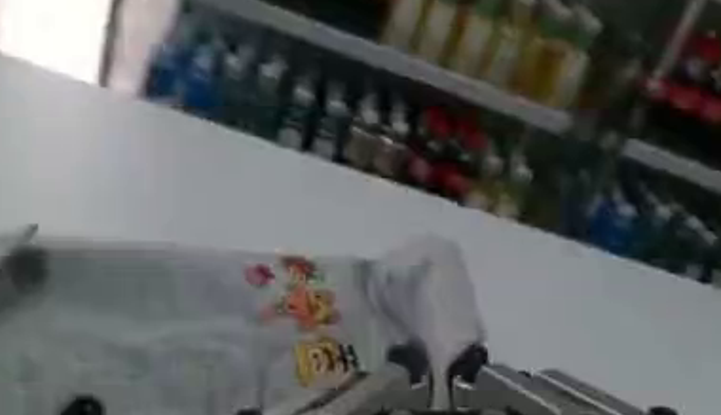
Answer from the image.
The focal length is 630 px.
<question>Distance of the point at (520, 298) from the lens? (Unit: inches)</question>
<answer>18</answer>
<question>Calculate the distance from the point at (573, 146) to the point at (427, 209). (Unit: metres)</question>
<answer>0.85</answer>
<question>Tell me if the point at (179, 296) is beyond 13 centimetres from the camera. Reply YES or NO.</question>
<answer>YES</answer>
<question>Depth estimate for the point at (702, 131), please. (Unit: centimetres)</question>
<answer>132</answer>
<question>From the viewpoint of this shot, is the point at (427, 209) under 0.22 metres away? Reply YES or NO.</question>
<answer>NO</answer>
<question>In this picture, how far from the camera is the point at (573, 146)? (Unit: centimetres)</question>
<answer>127</answer>
